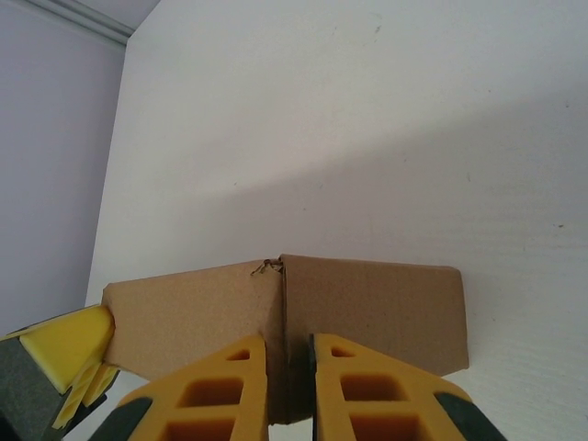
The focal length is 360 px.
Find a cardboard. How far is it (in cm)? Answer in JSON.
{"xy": [401, 310], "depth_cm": 12.4}
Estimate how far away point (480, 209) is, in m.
0.151
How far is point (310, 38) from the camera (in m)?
0.254
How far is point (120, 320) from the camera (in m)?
0.175
